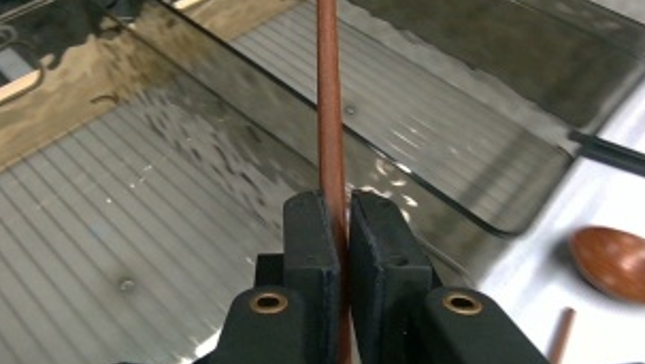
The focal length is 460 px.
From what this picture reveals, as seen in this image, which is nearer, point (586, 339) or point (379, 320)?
point (379, 320)

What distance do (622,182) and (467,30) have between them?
0.139m

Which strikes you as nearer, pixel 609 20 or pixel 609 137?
pixel 609 20

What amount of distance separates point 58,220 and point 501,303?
24.0cm

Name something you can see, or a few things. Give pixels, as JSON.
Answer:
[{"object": "chopstick", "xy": [331, 137]}]

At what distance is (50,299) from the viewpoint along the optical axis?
8.55 inches

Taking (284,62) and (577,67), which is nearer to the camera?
(577,67)

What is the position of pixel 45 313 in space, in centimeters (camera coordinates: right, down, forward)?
(-13.4, 6.4, 21.3)

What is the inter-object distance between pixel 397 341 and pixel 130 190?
0.221 m

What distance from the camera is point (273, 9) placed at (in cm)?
37.5

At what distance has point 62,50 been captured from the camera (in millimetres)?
264

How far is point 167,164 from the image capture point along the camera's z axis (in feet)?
0.895

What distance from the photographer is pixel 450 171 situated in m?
0.290

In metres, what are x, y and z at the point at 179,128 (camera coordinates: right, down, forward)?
(-0.081, -0.030, 0.259)

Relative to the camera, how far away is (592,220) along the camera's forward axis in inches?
10.93

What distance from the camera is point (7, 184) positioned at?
255mm

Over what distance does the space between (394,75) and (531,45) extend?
89mm

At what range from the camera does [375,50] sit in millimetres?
360
